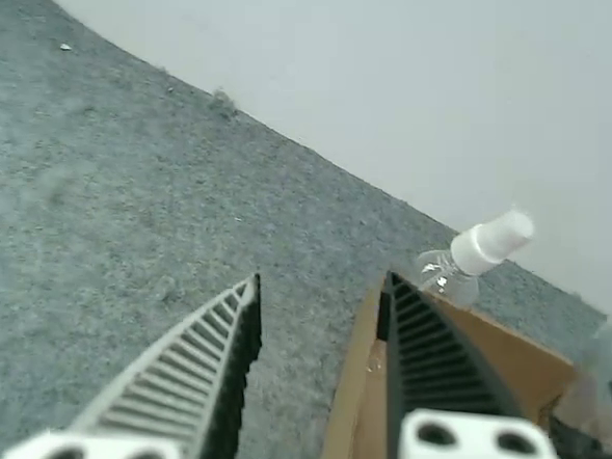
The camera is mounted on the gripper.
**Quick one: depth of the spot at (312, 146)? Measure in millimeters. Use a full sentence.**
The distance between the lens and the spot at (312, 146) is 561 millimeters.

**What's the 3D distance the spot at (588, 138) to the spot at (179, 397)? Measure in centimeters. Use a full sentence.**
Taking depth into account, the spot at (588, 138) and the spot at (179, 397) are 50.4 centimeters apart.

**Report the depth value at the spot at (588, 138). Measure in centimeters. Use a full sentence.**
The distance between the lens and the spot at (588, 138) is 46.8 centimeters.

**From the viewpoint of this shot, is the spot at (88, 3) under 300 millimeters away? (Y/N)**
N

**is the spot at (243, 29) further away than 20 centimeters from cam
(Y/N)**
Y

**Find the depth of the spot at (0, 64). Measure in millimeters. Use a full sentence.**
From the lens, the spot at (0, 64) is about 446 millimeters away.

